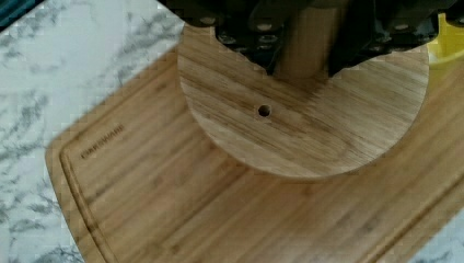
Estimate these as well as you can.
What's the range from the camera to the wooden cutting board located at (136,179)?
0.316 m
